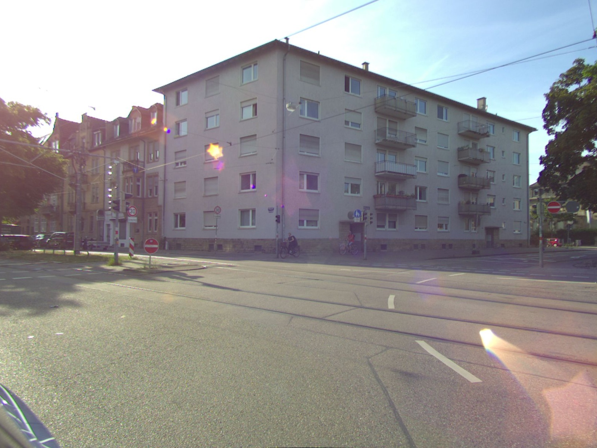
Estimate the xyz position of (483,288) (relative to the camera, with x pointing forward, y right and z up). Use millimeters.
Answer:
(9923, 5014, -1683)

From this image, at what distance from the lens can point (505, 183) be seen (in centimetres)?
4508

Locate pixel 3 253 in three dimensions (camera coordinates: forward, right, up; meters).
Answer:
(27.29, -20.93, -2.05)

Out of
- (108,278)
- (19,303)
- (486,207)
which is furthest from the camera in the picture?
(486,207)

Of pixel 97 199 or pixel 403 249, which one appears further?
pixel 97 199

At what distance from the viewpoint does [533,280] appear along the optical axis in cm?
1132

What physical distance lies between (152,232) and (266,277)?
97.7 feet

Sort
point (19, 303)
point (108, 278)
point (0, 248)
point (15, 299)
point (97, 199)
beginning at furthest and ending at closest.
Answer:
1. point (97, 199)
2. point (0, 248)
3. point (108, 278)
4. point (15, 299)
5. point (19, 303)

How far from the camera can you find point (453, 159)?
39719 mm

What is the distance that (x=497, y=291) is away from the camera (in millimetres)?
9403

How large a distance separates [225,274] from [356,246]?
21464mm

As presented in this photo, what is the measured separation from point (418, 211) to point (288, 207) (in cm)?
1501

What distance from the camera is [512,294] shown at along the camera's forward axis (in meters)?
8.68

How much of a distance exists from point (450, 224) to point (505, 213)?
429 inches

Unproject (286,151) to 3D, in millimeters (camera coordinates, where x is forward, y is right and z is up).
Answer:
(28642, -925, 5424)

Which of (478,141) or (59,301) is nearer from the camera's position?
(59,301)

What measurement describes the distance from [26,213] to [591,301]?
3448 cm

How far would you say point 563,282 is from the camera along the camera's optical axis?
1099 cm

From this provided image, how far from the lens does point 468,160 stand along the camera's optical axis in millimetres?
40172

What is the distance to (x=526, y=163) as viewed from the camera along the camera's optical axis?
48.1 meters

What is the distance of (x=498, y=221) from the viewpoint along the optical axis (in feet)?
145

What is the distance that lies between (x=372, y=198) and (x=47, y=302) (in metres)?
28.2

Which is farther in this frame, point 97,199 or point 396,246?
point 97,199
